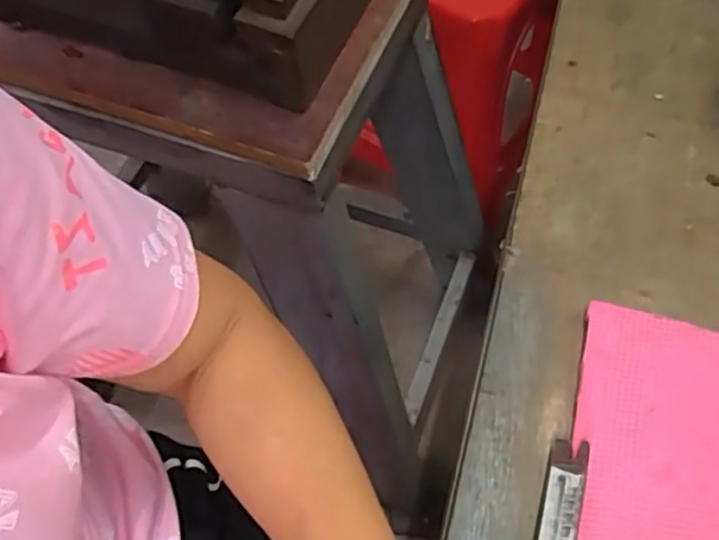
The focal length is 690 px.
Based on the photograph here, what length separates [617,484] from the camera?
1.200 feet

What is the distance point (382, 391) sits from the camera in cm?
80.9

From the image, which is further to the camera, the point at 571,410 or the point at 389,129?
the point at 389,129

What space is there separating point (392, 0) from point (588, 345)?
39.0 cm

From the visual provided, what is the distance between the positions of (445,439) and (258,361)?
80.0 centimetres

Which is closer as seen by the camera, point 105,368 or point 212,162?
point 105,368

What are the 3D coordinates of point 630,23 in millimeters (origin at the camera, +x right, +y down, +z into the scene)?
(223, -203, 555)

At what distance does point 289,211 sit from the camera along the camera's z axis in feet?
2.031

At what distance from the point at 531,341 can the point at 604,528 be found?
0.401 ft

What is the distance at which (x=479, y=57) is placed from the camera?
1.045 meters

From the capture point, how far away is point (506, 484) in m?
0.378

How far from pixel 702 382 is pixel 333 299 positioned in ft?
1.260

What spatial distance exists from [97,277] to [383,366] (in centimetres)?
50.6

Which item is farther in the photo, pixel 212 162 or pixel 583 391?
pixel 212 162

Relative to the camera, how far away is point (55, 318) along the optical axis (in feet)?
0.942

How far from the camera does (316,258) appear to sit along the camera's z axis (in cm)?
65.9

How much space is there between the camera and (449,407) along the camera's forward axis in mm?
1128

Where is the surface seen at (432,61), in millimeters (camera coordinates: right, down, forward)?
(85, -234, 788)

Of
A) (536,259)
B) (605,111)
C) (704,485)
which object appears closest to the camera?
(704,485)

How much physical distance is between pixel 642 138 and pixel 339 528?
363 mm

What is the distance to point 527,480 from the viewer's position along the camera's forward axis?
1.235ft

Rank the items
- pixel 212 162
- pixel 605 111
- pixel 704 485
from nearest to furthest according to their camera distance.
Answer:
pixel 704 485 → pixel 605 111 → pixel 212 162

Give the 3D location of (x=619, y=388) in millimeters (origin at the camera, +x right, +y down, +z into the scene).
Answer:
(155, 70, 393)
